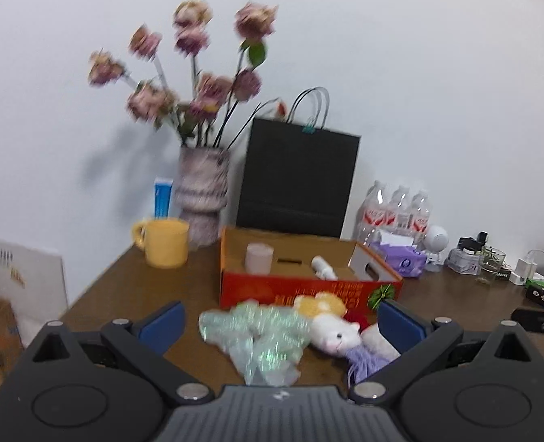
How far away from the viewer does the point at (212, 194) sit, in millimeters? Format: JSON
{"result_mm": 703}
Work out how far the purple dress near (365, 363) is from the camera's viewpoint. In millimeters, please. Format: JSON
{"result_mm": 342}
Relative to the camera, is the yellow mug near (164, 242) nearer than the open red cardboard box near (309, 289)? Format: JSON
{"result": false}
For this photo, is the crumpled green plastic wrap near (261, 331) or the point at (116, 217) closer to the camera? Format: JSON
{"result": "crumpled green plastic wrap near (261, 331)"}
